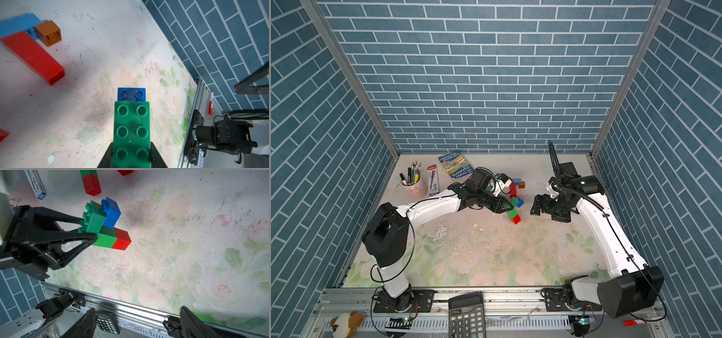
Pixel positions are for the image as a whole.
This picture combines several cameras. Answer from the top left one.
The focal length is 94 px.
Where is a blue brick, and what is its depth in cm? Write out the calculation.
Location: (131, 94)
Endpoints: (117, 94), (145, 94)
Apparent size = 145 - 117 = 28 px
Actual size ≈ 2.8 cm
Depth = focal length × actual size / apparent size = 94 × 2.8 / 28 = 9.4 cm
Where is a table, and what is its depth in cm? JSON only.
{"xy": [101, 43], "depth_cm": 25.2}
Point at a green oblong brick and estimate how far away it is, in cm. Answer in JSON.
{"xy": [132, 130], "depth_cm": 7.8}
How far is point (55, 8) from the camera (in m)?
0.21
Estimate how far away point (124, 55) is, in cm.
28.4
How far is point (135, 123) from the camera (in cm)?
7.9
